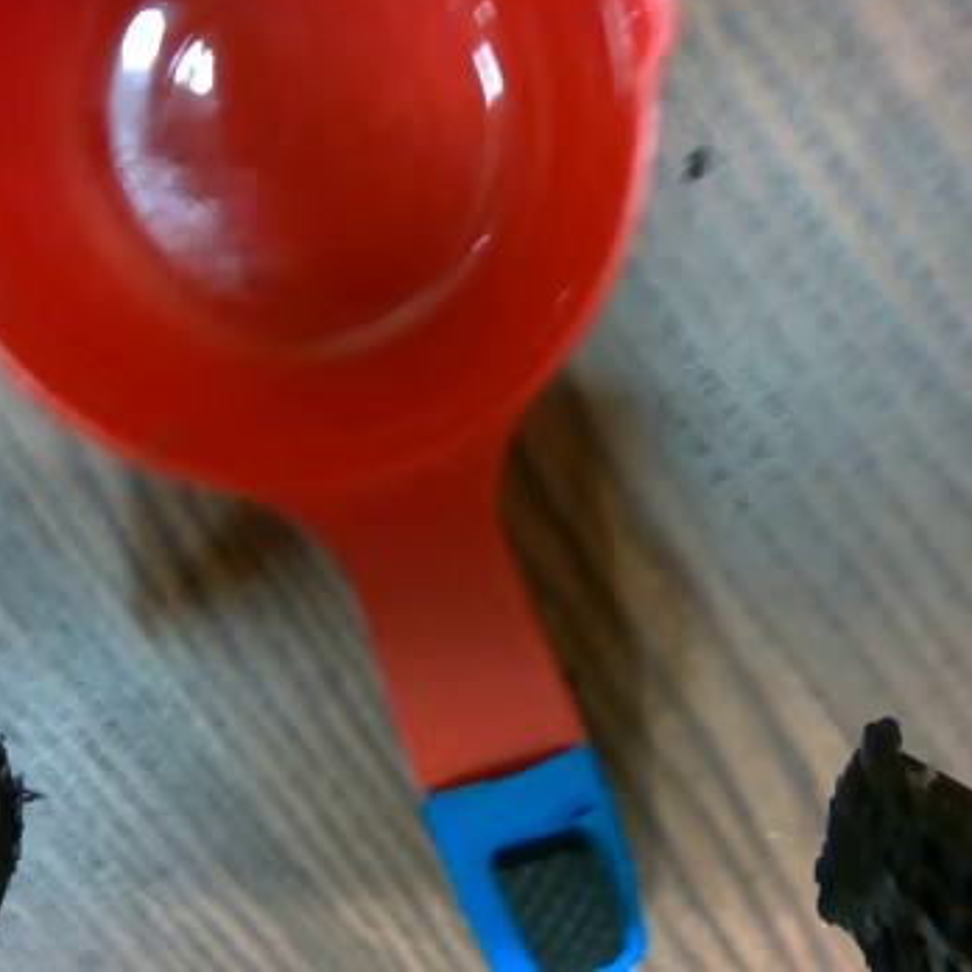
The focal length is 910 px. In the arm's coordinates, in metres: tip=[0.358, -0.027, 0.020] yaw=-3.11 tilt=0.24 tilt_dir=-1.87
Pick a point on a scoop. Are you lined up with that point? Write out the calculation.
Scoop: pixel (272, 177)
Where the gripper would land: (425, 753)
Offset right in the image ≈ -0.017 m
Offset up in the image ≈ 0.063 m
Image right, in the arm's axes = (cos(yaw), sin(yaw)) = (cos(-3.11), sin(-3.11)) = (-1.000, -0.032)
Image up, in the arm's axes = (-sin(yaw), cos(yaw)) = (0.032, -1.000)
Move = offset right × image right + offset up × image up = -0.017 × (-1.000, -0.032) + 0.063 × (0.032, -1.000) = (0.019, -0.062) m
New position = tip + move = (0.358, -0.027) + (0.019, -0.062) = (0.377, -0.089) m
Length of the move = √(0.019² + (-0.062)²) = 0.065 m
Lined up (within 0.02 m)? 0.065 ≥ 0.02, so no
